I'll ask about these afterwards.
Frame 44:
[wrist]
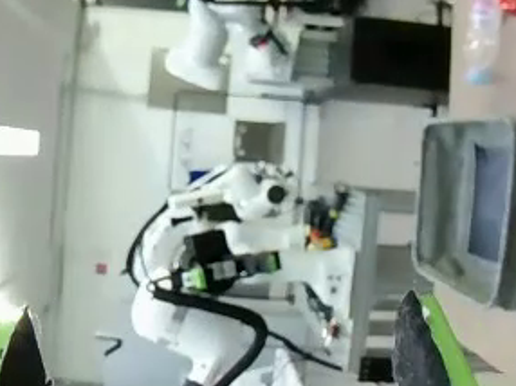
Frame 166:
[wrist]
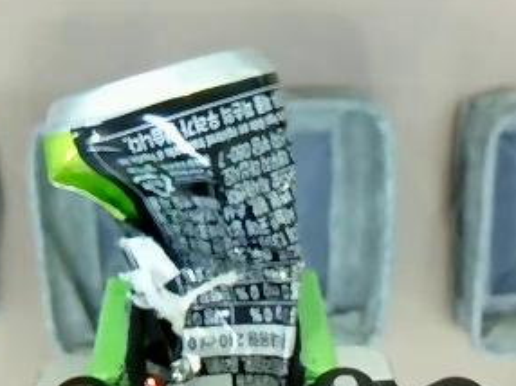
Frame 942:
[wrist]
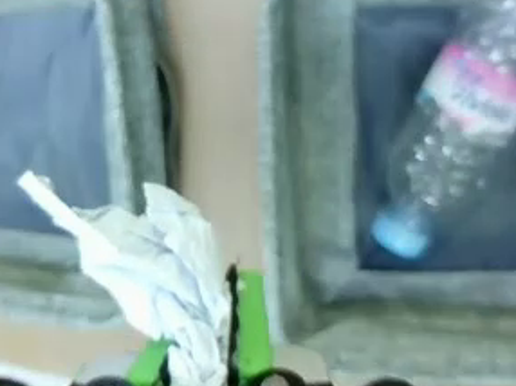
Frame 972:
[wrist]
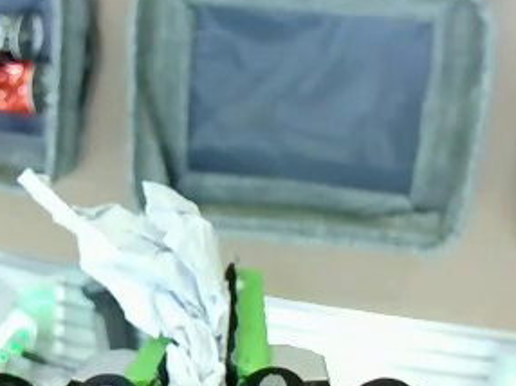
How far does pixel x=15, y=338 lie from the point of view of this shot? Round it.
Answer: The depth is 3 ft.
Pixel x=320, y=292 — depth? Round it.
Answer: 2 ft from the camera.
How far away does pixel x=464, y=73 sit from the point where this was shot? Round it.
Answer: Approximately 2 ft.
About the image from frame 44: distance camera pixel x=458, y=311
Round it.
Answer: 3 ft, roughly.
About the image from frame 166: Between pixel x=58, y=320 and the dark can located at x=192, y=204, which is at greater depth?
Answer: Pixel x=58, y=320, it's more distant.
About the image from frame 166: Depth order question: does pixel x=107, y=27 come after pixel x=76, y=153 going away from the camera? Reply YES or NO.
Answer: YES
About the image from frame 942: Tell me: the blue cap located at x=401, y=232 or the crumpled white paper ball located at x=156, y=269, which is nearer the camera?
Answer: The nearer one is the crumpled white paper ball.
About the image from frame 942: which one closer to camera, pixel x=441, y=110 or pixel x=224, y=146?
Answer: That would be pixel x=441, y=110.
